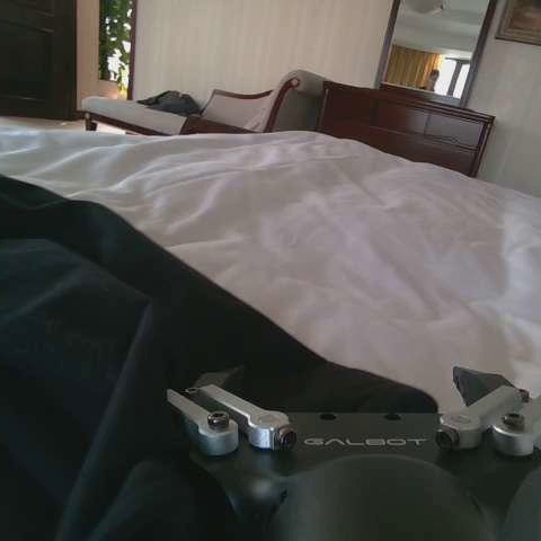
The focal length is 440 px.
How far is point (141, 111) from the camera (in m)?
3.398
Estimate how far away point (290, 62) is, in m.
3.560
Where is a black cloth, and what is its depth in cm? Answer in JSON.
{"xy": [174, 102], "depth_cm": 364.2}
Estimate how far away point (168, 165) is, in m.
0.623
